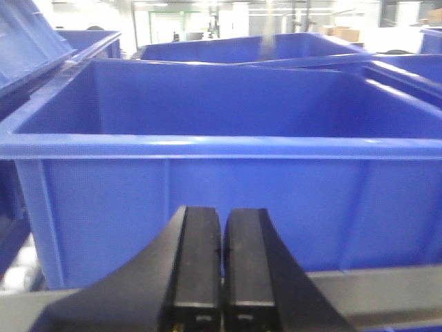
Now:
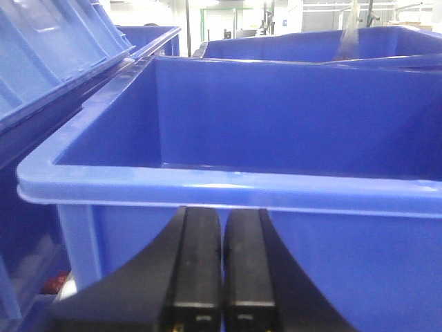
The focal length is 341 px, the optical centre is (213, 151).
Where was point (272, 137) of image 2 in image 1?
[198, 126]
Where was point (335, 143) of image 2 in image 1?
[249, 129]
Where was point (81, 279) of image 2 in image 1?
[36, 219]
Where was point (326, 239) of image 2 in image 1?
[205, 178]
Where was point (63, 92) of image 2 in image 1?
[13, 88]
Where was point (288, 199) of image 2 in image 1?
[174, 149]
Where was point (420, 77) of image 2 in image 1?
[310, 73]
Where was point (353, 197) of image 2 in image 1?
[215, 146]
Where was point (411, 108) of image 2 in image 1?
[306, 99]
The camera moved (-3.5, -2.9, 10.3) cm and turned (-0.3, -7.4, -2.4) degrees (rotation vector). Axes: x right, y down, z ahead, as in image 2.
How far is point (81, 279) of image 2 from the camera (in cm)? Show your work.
In image 1: (36, 219)
Lens distortion: small
Without the rotation = (36, 219) rotated by (0.3, 7.4, 2.4) degrees = (86, 207)
Parallax in y = 207 - 279 = -72 px
Pixels from centre = 207 - 151 = 56 px
Depth = (focal length * move down - pixels from centre * move ahead) / parallax = (341 * (-2.9) - 56 * 10.3) / (-72) = (-988.9 - 576.8) / (-72) = -1565.7 / (-72) = 21.7 cm
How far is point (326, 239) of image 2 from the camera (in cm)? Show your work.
In image 1: (205, 178)
Lens distortion: small
Without the rotation = (205, 178) rotated by (0.3, 7.4, 2.4) degrees = (248, 177)
Parallax in x = 248 - 326 = -78 px
Pixels from centre = 248 - 213 = 35 px
Depth = (focal length * move right - pixels from centre * move ahead) / parallax = (341 * (-3.5) - 35 * 10.3) / (-78) = (-1193.5 - 360.5) / (-78) = -1554 / (-78) = 19.9 cm
